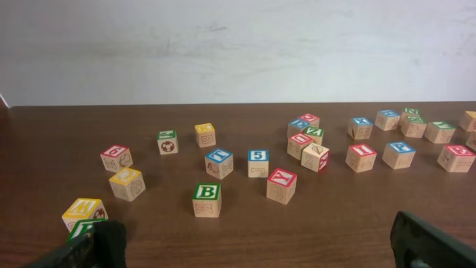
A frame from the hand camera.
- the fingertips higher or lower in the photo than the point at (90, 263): higher
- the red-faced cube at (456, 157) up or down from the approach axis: down
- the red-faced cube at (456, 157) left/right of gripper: right
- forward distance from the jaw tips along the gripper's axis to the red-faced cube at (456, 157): 26 cm
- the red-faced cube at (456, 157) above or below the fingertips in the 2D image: above
